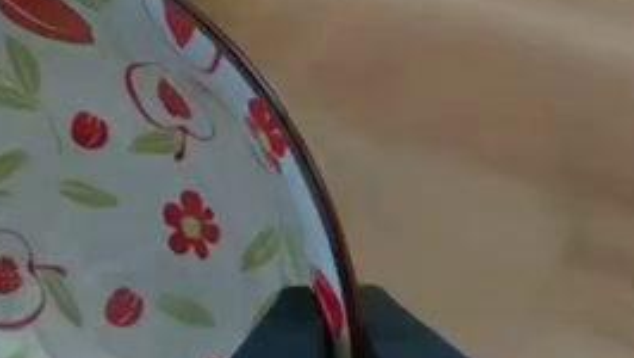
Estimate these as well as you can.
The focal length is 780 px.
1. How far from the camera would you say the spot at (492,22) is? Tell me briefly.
I'd estimate 0.192 m.
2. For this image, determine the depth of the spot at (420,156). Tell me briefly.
Somewhere near 0.195 m.
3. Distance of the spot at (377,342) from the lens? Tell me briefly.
It's about 0.086 m away.
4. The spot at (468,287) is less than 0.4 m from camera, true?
Yes
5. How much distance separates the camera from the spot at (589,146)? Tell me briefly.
It's about 0.184 m away.
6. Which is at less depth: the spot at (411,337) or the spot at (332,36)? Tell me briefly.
The closer one is the spot at (411,337).
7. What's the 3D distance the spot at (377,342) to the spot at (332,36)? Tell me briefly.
Looks like 0.130 m.
